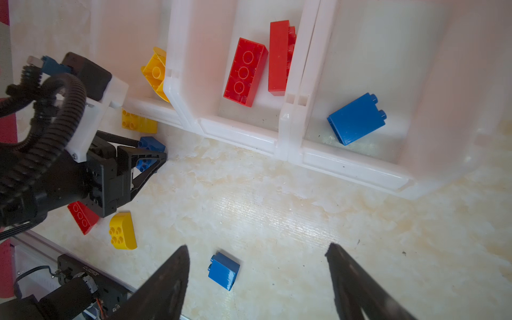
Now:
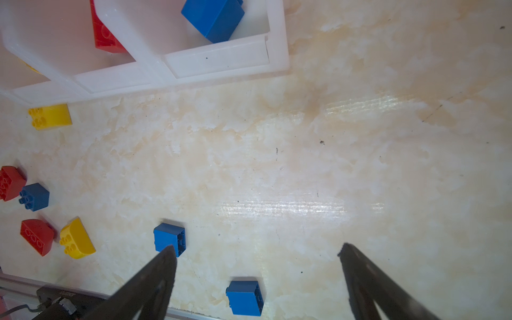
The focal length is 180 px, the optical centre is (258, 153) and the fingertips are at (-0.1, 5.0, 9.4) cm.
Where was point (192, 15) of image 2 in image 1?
[339, 125]
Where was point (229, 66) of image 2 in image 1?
[357, 176]
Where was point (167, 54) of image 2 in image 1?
[307, 148]
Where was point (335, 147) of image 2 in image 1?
[415, 262]
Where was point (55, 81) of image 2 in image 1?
[179, 113]
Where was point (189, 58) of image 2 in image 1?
[326, 159]
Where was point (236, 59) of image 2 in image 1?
[368, 177]
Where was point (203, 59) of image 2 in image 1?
[339, 165]
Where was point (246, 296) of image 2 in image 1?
out of view
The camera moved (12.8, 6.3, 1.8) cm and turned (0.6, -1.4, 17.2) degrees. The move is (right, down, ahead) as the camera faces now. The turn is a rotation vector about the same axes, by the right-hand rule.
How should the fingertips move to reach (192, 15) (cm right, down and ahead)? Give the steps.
Same point in image 1: (339, 125)
Lens distortion: small
Without the rotation = (339, 125) rotated by (-0.6, 1.4, -17.2) degrees = (332, 103)
Parallax in x = 332 - 192 = 140 px
Pixels from centre = 332 - 258 = 74 px
Depth = (focal length * move right - pixels from centre * move ahead) / parallax = (180 * 12.8 - 74 * 1.8) / 140 = (2304 - 133.2) / 140 = 2170.8 / 140 = 15.5 cm
Right of the camera ~ -5.7 cm
Down from the camera ~ -11.1 cm
From the fingertips = (right, down, depth) - fingertips = (-5.7, -11.1, 15.5) - (-0.1, 5.0, 9.4) = (-5.6, -16.1, 6.1) cm
Is that point where the fingertips would close? no
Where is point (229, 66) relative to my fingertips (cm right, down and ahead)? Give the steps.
Same point in image 1: (357, 176)
Lens distortion: small
Without the rotation = (357, 176) rotated by (-0.6, 1.4, -17.2) degrees = (366, 147)
Parallax in x = 366 - 229 = 137 px
Pixels from centre = 366 - 258 = 108 px
Depth = (focal length * move right - pixels from centre * move ahead) / parallax = (180 * 12.8 - 108 * 1.8) / 137 = (2304 - 194.4) / 137 = 2109.6 / 137 = 15.4 cm
Right of the camera ~ -2.5 cm
Down from the camera ~ -7.0 cm
From the fingertips = (right, down, depth) - fingertips = (-2.5, -7.0, 15.4) - (-0.1, 5.0, 9.4) = (-2.4, -12.0, 6.0) cm
Is that point where the fingertips would close? no
